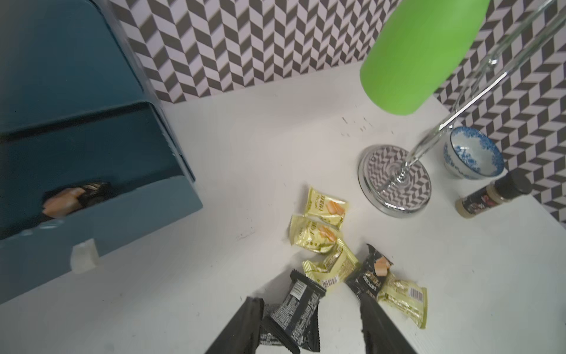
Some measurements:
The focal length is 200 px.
The black packet at (x=94, y=190) lies at roughly two hundred sixty-two millimetres from the camera.
The nearer to the camera, of pixel (x=224, y=223) and pixel (x=423, y=225), is pixel (x=224, y=223).
Of pixel (x=433, y=187) and pixel (x=460, y=78), the one in front from the camera's view is pixel (x=433, y=187).
The depth of pixel (x=243, y=206) is three hundred thirty-six millimetres.
The camera is separated from pixel (x=239, y=20) by three hundred sixty-four millimetres.
